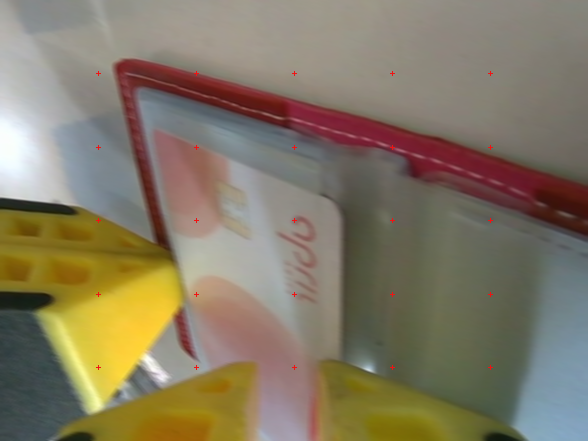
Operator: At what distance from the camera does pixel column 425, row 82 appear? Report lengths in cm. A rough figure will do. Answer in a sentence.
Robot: Pixel column 425, row 82 has a depth from the camera of 6 centimeters.
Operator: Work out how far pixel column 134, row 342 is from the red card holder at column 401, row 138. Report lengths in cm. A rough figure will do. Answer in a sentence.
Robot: The straight-line distance between pixel column 134, row 342 and the red card holder at column 401, row 138 is 9 centimeters.
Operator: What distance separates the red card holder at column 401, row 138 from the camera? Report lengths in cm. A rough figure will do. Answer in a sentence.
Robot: In this image, the depth of the red card holder at column 401, row 138 is roughly 7 centimeters.
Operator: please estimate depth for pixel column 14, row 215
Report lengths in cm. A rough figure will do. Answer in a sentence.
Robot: The distance from the camera to pixel column 14, row 215 comes out to 13 centimeters.
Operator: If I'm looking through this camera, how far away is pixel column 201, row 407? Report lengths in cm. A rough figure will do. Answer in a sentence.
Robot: Pixel column 201, row 407 appears at a camera distance of 7 centimeters.
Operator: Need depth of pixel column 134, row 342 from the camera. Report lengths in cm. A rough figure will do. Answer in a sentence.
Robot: The picture puts pixel column 134, row 342 at a depth of 12 centimeters.
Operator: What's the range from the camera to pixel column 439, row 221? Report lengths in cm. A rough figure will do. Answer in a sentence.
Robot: The camera sees pixel column 439, row 221 at a depth of 6 centimeters.
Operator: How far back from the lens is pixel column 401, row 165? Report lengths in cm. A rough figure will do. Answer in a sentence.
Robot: Measured from the camera, pixel column 401, row 165 is 7 centimeters away.
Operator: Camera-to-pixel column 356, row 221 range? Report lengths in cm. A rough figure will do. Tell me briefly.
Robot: The depth of pixel column 356, row 221 is 7 centimeters.
